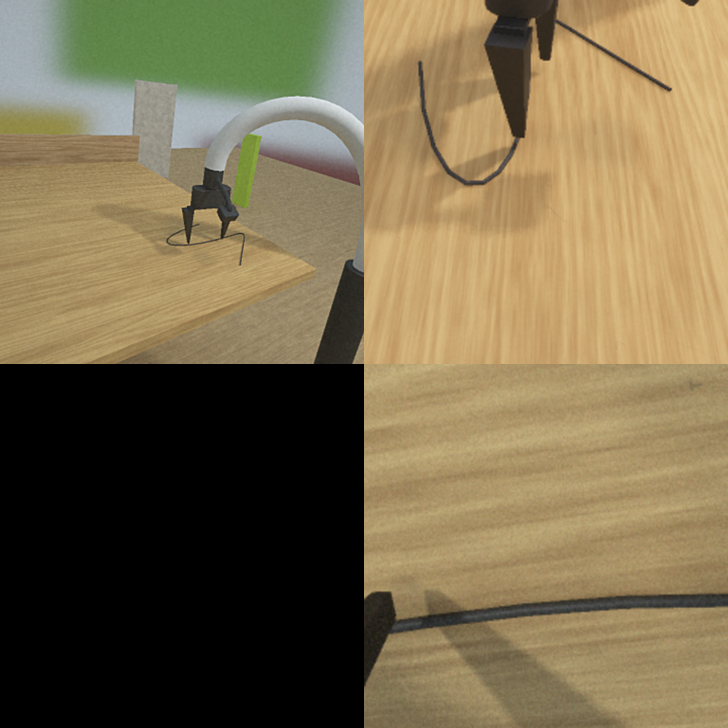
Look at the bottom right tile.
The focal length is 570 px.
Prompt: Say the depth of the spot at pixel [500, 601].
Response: About 17.2cm

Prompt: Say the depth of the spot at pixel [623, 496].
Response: About 14.7cm

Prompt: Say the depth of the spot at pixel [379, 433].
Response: About 14.8cm

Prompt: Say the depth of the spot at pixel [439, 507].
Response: About 15.7cm

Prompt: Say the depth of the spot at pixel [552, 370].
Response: About 13.2cm

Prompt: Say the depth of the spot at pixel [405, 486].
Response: About 15.5cm

